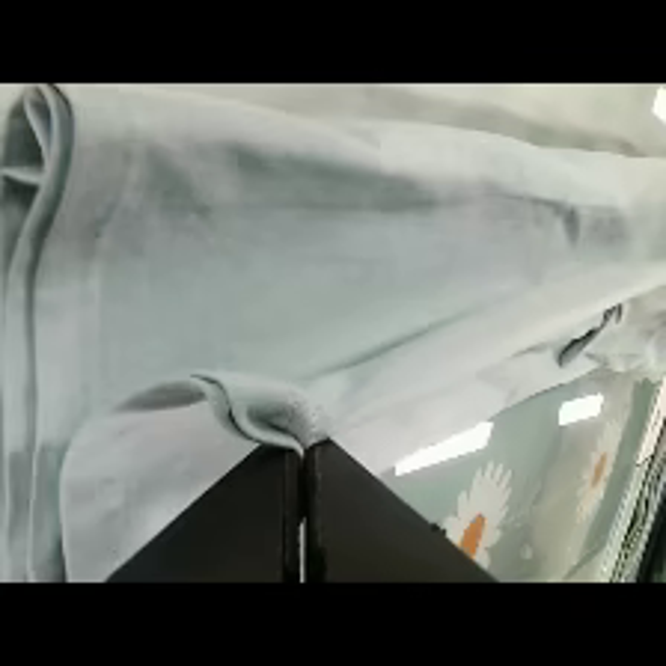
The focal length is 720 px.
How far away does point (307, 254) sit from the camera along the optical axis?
0.27 m

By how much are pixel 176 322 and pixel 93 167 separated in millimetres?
60

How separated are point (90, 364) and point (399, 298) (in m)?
0.16

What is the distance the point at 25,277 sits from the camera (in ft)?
0.62

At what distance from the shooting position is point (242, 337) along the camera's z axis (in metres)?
0.26

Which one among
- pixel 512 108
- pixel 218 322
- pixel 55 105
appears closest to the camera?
pixel 55 105

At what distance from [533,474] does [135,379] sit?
42.7 cm

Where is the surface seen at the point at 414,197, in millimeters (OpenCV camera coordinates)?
(45, -64, 309)

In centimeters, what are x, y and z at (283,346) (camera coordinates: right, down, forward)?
(-1.0, 0.1, 27.9)

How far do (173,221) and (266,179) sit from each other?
0.04m

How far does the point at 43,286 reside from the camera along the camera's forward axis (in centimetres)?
19.3

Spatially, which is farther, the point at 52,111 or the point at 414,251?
the point at 414,251

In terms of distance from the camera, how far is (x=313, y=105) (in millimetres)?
258

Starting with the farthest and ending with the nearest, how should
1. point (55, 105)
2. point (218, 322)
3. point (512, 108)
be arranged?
1. point (512, 108)
2. point (218, 322)
3. point (55, 105)

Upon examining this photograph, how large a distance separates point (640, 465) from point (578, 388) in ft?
1.15

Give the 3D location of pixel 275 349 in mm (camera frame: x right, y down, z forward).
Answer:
(-14, 2, 275)

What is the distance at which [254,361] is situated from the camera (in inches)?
10.54

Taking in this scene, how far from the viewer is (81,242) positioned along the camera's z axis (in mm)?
198

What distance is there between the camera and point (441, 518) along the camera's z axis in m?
0.46

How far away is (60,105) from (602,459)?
2.213 feet

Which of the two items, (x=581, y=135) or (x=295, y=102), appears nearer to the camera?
(x=295, y=102)

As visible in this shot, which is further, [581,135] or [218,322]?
[581,135]

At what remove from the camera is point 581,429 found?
0.64m
